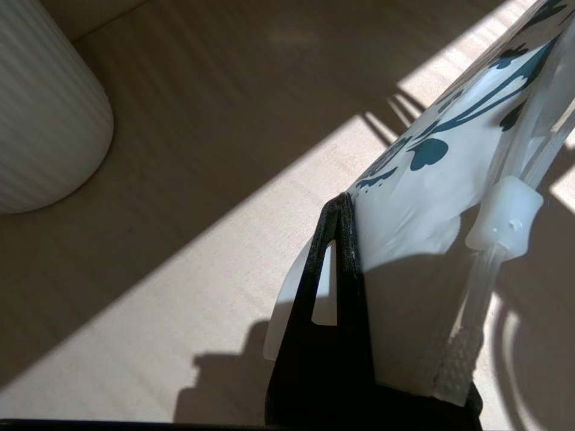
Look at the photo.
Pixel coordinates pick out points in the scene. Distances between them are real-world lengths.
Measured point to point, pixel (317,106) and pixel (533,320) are 15.7 cm apart.
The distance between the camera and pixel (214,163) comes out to 21.0 cm.
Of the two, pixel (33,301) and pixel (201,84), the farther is pixel (201,84).
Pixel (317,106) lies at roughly 22.1 cm from the camera.
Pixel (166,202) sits 20.4 cm from the camera.
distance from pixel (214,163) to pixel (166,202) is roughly 3.2 cm
